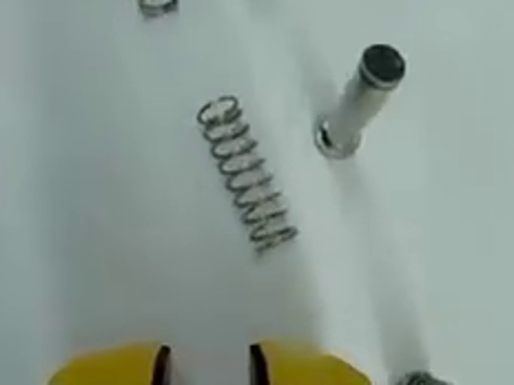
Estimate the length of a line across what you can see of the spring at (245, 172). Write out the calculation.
Real size ≈ 5.6 cm
Opposite edges: (213, 100), (277, 243)
Size in the image = √((277 − 213)² + (243 − 100)²) = 157 px
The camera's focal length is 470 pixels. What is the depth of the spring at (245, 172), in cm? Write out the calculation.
Distance = focal length × real size ÷ size in the image = 470 × 5.6 ÷ 157 = 16.8 cm
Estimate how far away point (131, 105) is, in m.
0.172
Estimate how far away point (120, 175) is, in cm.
16.4
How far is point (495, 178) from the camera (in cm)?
15.2
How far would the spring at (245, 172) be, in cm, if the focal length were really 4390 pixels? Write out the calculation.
Distance = focal length × real size ÷ size in the image = 4390 × 5.6 ÷ 157 = 156.6 cm
